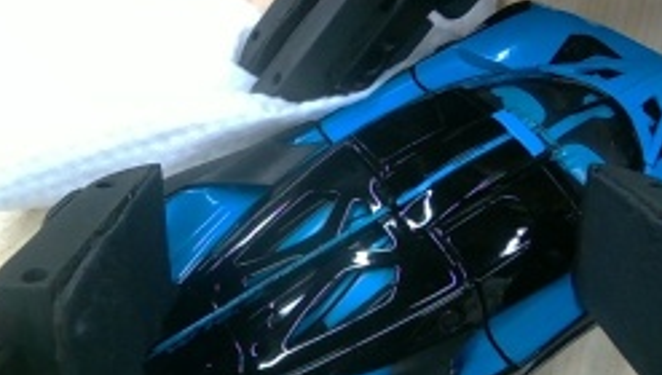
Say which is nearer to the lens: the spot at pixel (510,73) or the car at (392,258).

The car at (392,258).

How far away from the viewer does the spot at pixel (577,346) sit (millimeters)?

Approximately 120 mm.

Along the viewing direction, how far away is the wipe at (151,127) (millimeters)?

Approximately 113 mm.

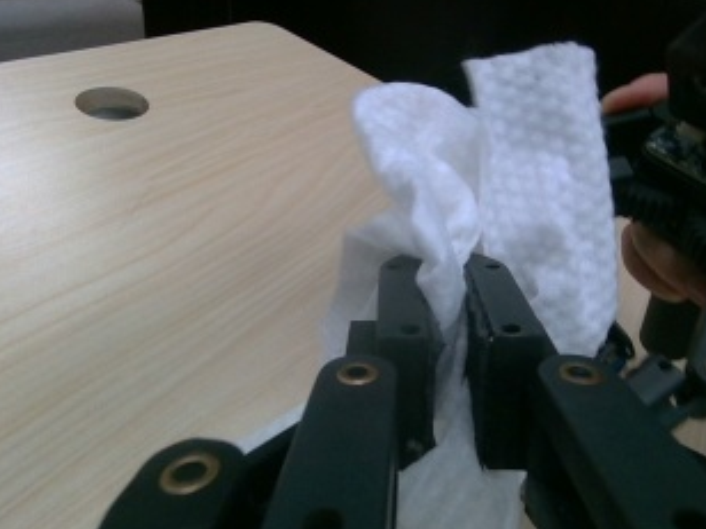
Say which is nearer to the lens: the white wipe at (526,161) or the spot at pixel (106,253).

The white wipe at (526,161).

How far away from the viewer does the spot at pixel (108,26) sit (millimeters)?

Approximately 1452 mm.

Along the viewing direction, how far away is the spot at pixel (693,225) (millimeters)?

Approximately 145 mm.

